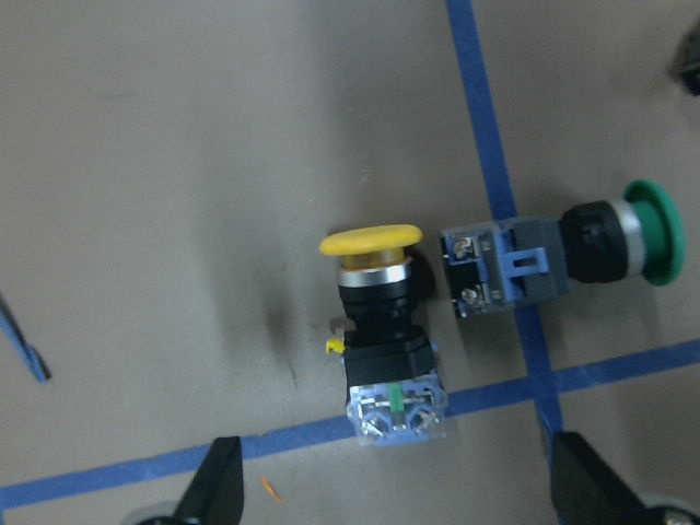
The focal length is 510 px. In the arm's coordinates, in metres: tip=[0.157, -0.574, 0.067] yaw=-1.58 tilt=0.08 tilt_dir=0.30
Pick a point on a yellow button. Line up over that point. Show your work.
Yellow button: at (361, 241)
Going straight down, the gripper lands at: (389, 420)
Gap right in the image ≈ -0.009 m
Gap up in the image ≈ 0.065 m
Image right, in the arm's axes = (cos(yaw), sin(yaw)) = (cos(-1.58), sin(-1.58)) = (-0.009, -1.000)
Image up, in the arm's axes = (-sin(yaw), cos(yaw)) = (1.000, -0.009)
Move = gap right × image right + gap up × image up = -0.009 × (-0.009, -1.000) + 0.065 × (1.000, -0.009) = (0.065, 0.008) m
Goal = tip + move = (0.157, -0.574) + (0.065, 0.008) = (0.222, -0.566) m
Length of the move = √(0.065² + 0.008²) = 0.065 m
Lined up to begin with (within 0.02 m)? 0.065 ≥ 0.02, so no
